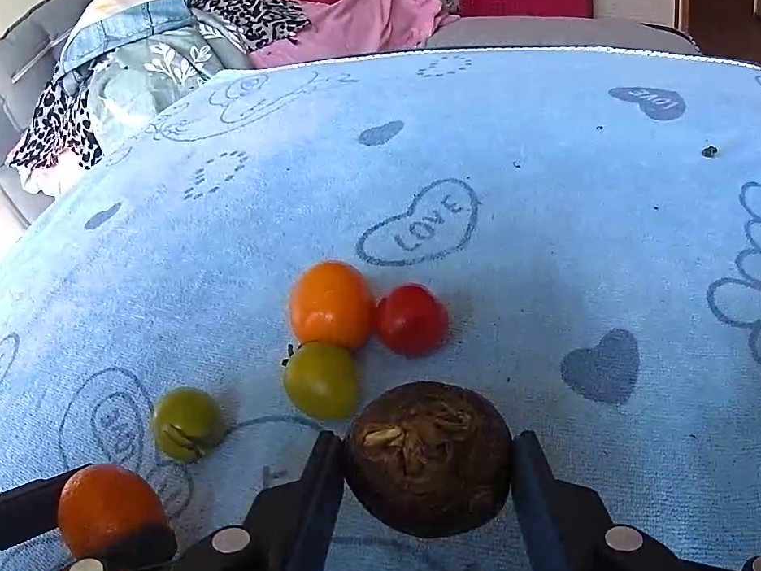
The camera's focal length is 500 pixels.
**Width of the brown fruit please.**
approx. 39 mm

